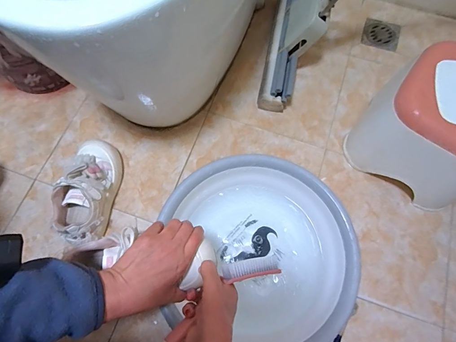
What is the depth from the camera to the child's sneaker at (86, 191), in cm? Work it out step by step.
Edge pixels: (102, 140), (69, 243)
Real size across the line of sight ≈ 21.8 cm
Apparent size = √((102 - 69)² + (243 - 140)²) = 108 px
Focal length ≈ 290 px
Distance from the camera = focal length · real size / apparent size = 290 · 21.8 / 108 = 58.5 cm
